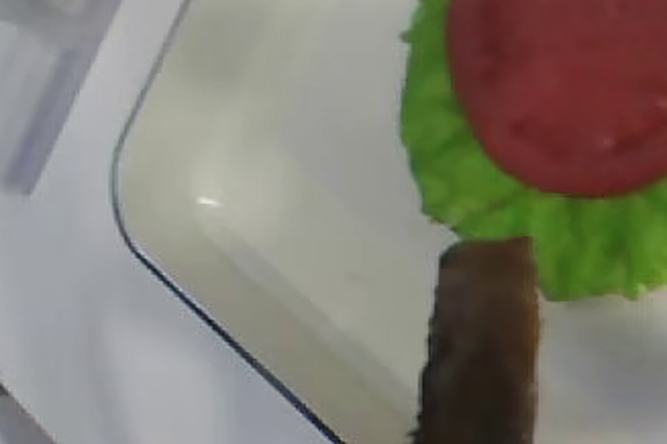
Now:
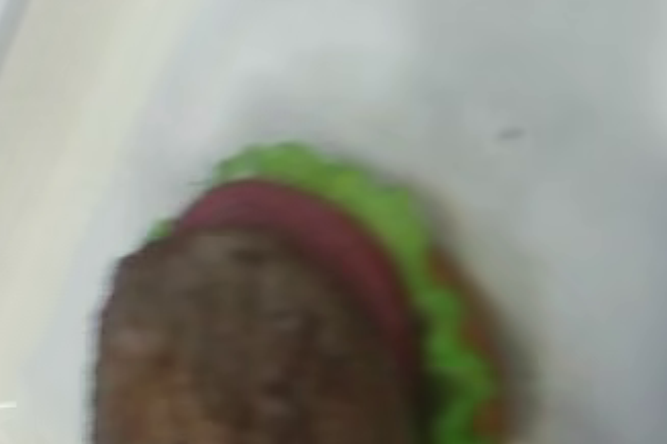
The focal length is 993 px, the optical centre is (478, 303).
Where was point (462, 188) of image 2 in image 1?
out of view
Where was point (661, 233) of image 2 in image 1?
out of view
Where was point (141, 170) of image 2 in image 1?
out of view
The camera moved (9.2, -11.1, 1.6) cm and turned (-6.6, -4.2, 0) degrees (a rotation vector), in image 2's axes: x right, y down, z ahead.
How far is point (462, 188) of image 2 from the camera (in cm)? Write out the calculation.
In image 1: out of view, so can't triangulate
Depth ≈ 21.6 cm
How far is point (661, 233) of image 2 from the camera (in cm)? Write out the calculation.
In image 1: out of view, so can't triangulate
Depth ≈ 19.4 cm
